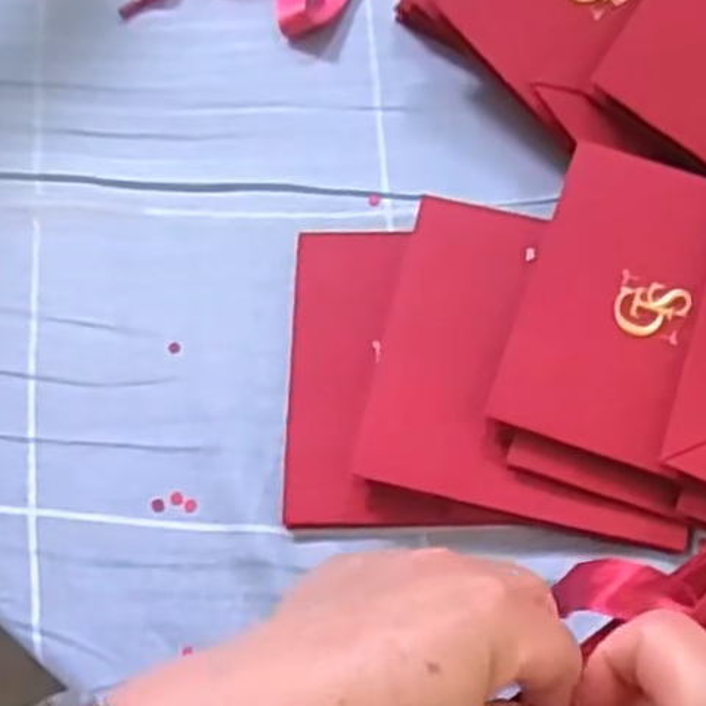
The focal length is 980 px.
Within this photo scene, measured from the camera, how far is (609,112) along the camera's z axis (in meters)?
0.451

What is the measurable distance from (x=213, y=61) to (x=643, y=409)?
292mm

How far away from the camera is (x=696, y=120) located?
0.443m

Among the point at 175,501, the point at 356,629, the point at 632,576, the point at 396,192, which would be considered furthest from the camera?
the point at 396,192

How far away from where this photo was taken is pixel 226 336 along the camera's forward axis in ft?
1.499

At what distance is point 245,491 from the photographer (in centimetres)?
42.4

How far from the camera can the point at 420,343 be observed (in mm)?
426

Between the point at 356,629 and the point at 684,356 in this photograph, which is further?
the point at 684,356

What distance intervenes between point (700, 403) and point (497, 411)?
8.3 cm

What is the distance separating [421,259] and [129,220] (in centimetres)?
14.8

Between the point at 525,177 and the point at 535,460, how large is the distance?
152mm

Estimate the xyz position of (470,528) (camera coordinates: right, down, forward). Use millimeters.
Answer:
(49, 73, 402)

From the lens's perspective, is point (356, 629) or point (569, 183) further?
point (569, 183)

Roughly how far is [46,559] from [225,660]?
0.206m

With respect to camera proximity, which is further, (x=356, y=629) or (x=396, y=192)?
(x=396, y=192)

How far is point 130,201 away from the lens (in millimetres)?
501

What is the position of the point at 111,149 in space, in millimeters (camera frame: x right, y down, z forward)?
(-118, -99, 515)

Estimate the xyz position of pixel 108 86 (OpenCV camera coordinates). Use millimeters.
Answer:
(-122, -134, 533)

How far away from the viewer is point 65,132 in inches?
20.60

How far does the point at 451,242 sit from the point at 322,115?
0.112 m

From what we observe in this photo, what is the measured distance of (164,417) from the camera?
446 millimetres

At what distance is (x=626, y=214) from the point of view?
0.429 meters

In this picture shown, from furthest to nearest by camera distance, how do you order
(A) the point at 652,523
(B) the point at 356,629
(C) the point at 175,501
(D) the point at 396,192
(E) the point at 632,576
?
1. (D) the point at 396,192
2. (C) the point at 175,501
3. (A) the point at 652,523
4. (E) the point at 632,576
5. (B) the point at 356,629
